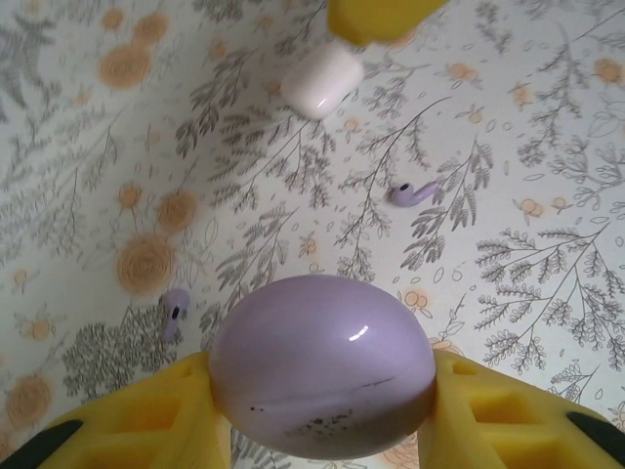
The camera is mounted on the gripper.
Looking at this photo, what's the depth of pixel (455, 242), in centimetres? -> approx. 25 centimetres
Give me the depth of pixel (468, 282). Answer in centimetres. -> approx. 24 centimetres
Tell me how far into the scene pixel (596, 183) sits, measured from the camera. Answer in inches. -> approx. 10 inches
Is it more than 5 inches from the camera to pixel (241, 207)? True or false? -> true
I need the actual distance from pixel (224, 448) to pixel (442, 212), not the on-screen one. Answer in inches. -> approx. 8 inches
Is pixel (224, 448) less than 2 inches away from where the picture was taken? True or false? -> false
